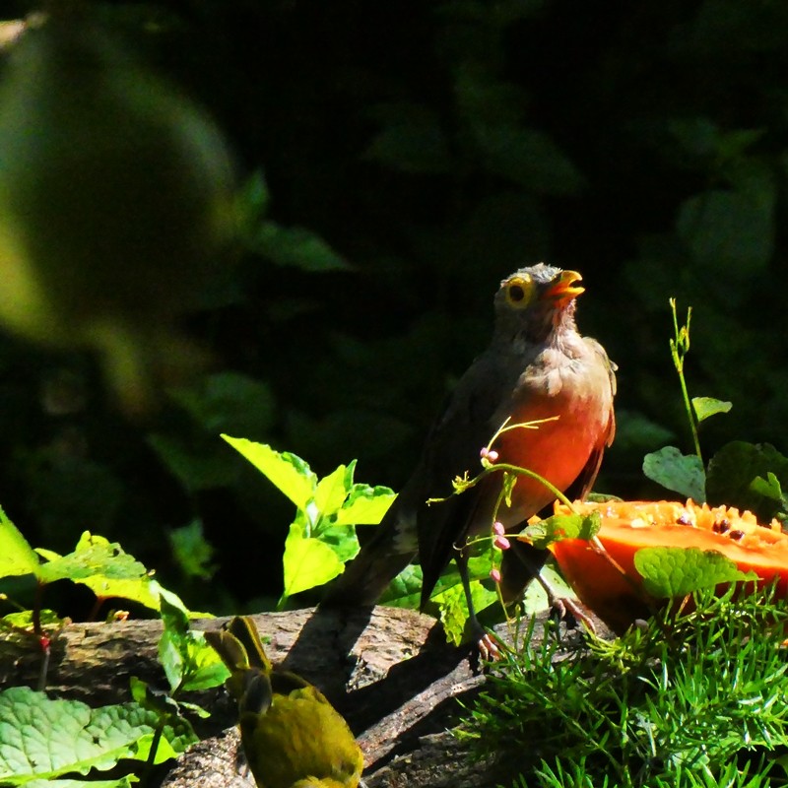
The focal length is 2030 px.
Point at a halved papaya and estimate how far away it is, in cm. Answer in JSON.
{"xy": [687, 529], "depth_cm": 101.1}
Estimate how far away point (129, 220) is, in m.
0.664
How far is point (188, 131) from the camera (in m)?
0.663
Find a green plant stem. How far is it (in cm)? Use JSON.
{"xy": [680, 365], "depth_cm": 109.2}
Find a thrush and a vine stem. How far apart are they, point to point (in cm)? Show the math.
Thrush: pixel (475, 413), depth ≈ 124.4 cm
Vine stem: pixel (566, 502), depth ≈ 100.9 cm
Gap in the image plane ≈ 7.2 cm
Depth gap = 124.4 - 100.9 = 23.5 cm
Total distance = √(gap in the image plane² + depth gap²) = √(7.2² + 23.5²) = 24.6 cm
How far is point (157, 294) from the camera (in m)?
0.665
